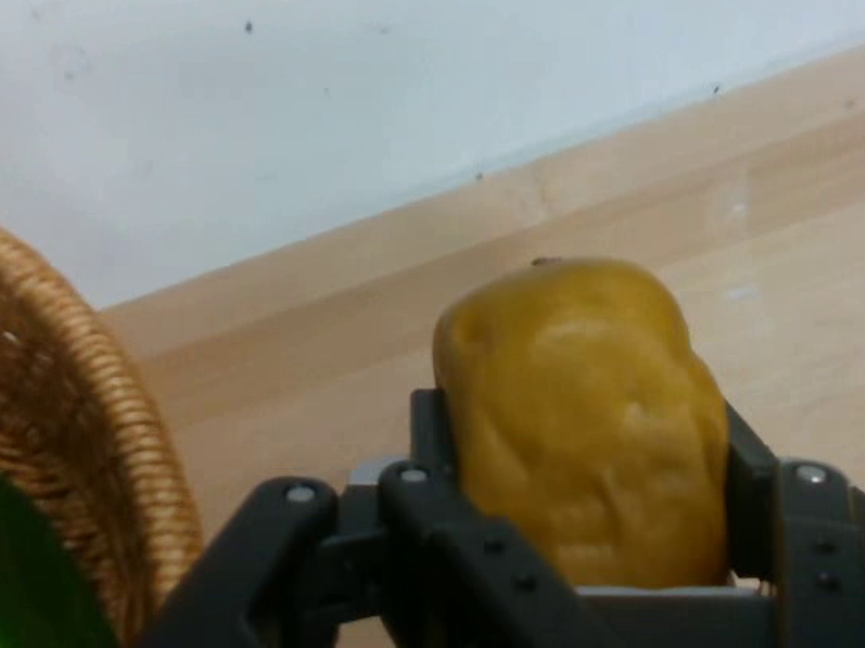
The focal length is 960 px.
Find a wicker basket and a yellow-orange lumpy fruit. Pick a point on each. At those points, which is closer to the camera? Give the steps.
Wicker basket: pixel (24, 409), depth ~ 26.5 cm
Yellow-orange lumpy fruit: pixel (583, 416), depth ~ 14.7 cm
Comparison: 14.7 < 26.5
Closer to the camera: yellow-orange lumpy fruit
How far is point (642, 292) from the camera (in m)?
0.16
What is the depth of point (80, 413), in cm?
22.5
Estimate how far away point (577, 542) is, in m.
0.14
